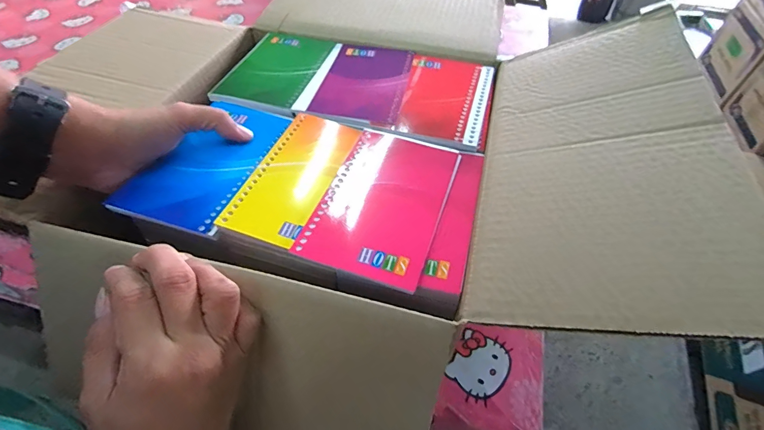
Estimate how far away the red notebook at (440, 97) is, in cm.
35.0
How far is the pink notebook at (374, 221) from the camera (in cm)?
26.7
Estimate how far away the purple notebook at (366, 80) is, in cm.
36.8
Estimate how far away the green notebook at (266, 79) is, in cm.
37.9
